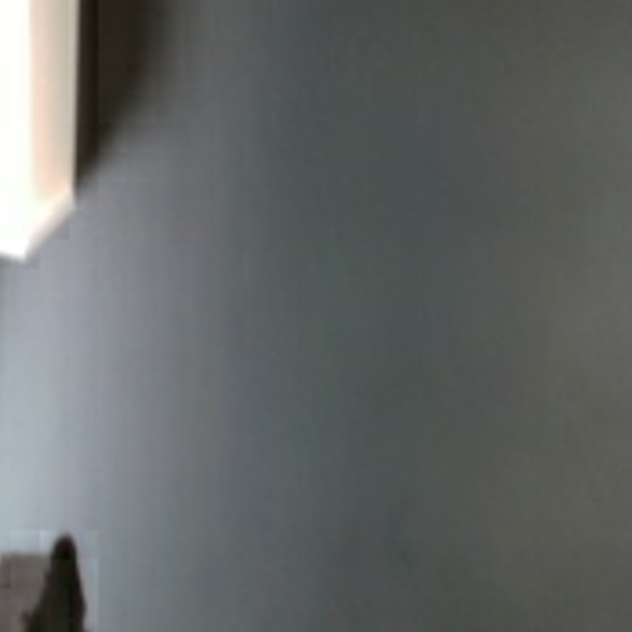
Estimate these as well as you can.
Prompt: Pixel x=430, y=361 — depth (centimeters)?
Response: 18.2 centimeters.

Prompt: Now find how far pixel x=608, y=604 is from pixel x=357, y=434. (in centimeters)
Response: 9.4 centimeters.

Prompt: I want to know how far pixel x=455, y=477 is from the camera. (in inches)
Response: 7.5 inches.

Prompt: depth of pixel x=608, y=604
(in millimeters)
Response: 196 millimeters.

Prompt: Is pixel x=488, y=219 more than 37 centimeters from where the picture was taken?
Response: No.

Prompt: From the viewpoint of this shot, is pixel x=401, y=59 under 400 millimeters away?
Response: Yes.

